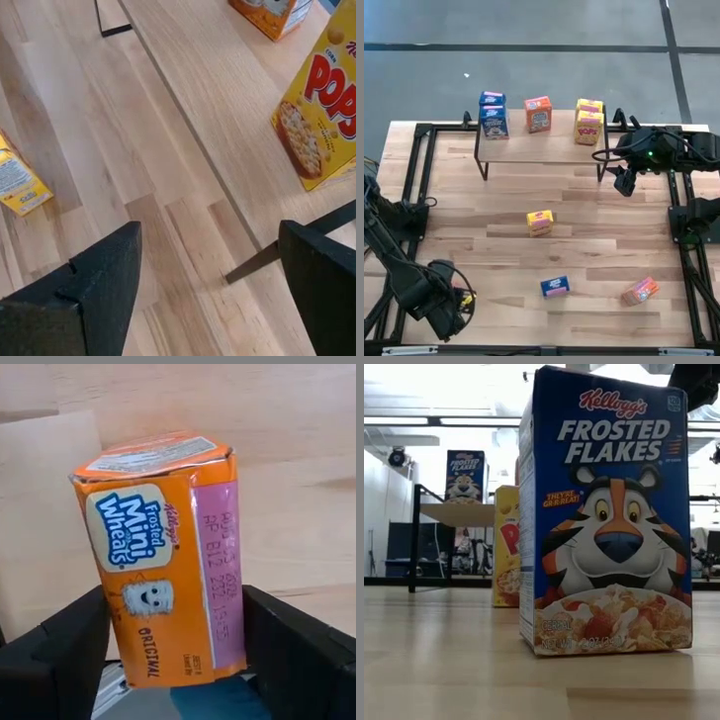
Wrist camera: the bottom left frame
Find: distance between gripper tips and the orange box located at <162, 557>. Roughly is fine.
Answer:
3 cm
